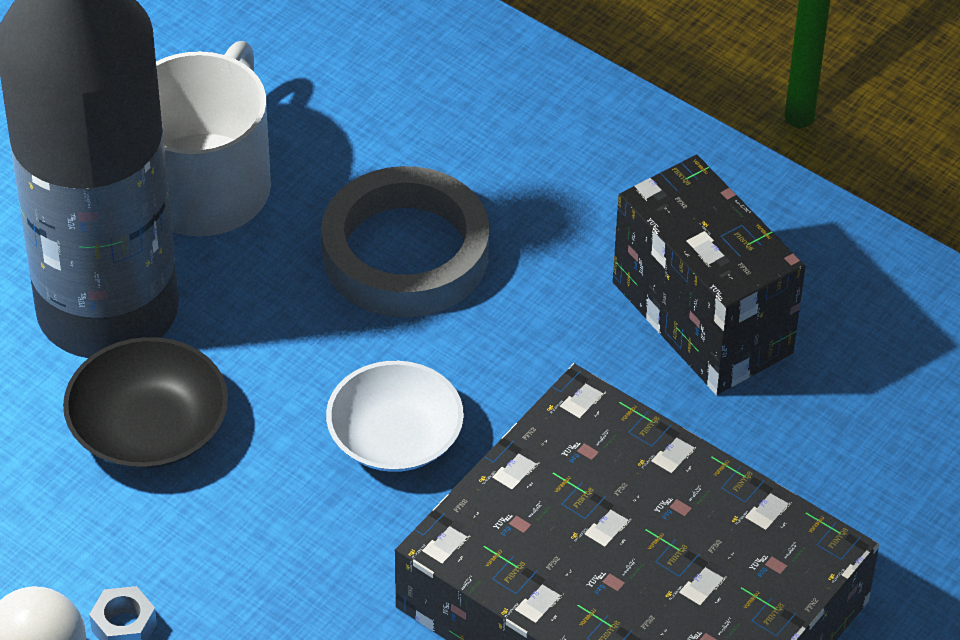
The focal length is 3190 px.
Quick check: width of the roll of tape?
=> 0.10 m
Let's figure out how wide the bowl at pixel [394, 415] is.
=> 0.08 m
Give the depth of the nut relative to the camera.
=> 1.81 m
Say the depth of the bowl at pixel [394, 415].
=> 1.90 m
